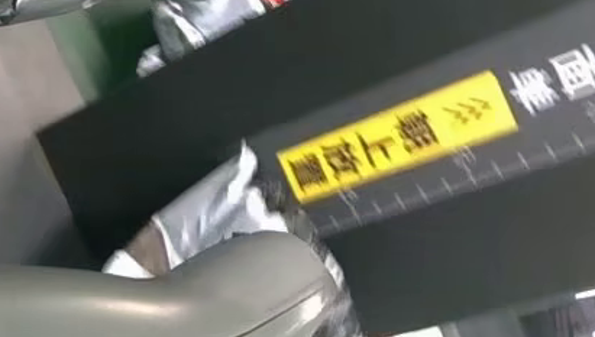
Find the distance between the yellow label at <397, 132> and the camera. 25.5 cm
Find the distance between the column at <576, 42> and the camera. 22.1 cm
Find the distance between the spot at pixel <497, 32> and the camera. 23.0 cm
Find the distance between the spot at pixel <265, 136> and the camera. 27.7 cm
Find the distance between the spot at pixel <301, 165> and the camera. 27.4 cm
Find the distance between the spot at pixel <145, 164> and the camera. 30.5 cm
